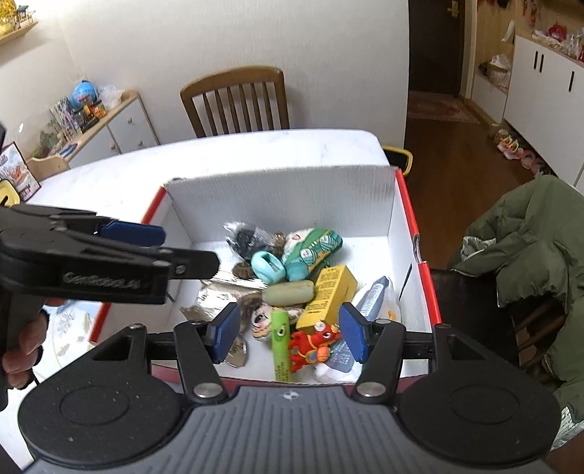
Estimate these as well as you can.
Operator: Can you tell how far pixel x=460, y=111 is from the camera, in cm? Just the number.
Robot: 214.4
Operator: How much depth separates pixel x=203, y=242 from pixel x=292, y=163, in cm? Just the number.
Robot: 10.1
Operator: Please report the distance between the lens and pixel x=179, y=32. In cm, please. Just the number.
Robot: 89.7
